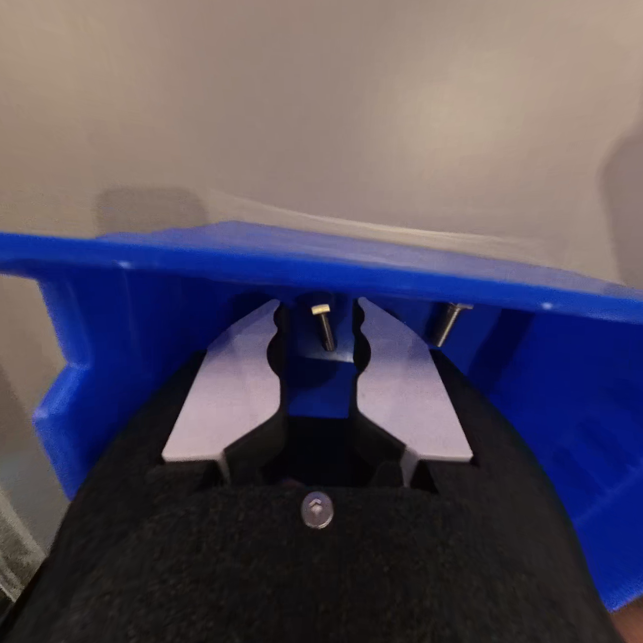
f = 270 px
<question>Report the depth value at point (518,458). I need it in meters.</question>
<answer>about 0.061 m</answer>
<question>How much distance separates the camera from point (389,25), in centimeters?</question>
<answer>about 10.5 cm</answer>
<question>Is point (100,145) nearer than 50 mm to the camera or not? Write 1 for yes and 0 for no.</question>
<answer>0</answer>
